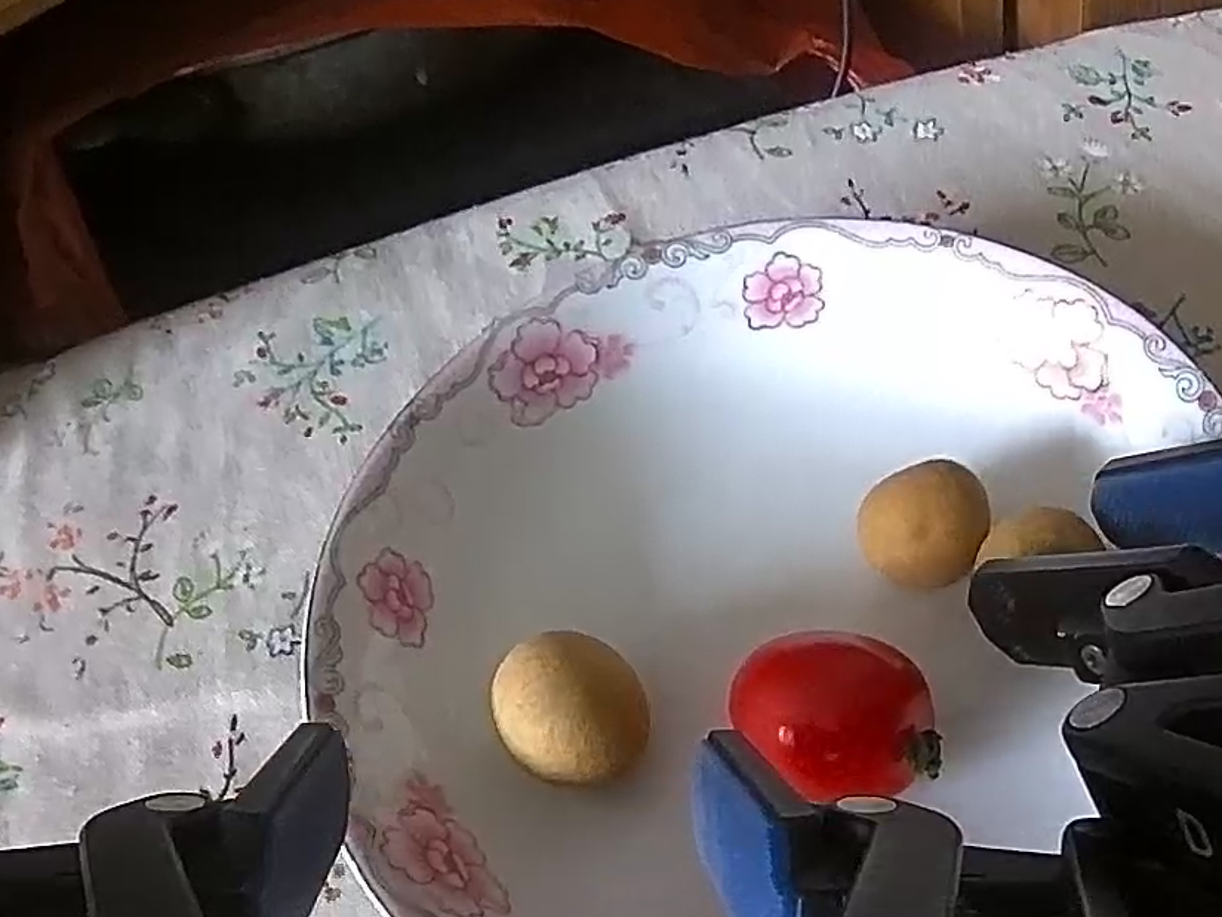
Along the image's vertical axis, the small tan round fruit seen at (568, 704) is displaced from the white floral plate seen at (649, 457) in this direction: down.
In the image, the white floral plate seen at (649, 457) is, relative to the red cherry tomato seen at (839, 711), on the left.
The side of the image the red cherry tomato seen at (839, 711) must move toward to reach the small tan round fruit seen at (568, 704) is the left.
